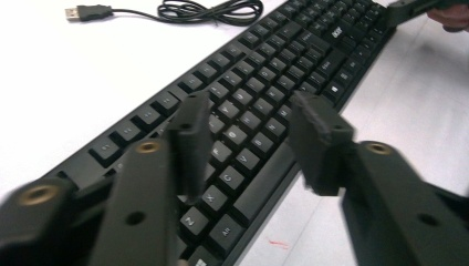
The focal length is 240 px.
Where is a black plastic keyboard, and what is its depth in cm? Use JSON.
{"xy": [308, 50], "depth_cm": 25.1}
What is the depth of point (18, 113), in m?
0.191
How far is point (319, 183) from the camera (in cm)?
8.6
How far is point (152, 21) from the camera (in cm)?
27.4
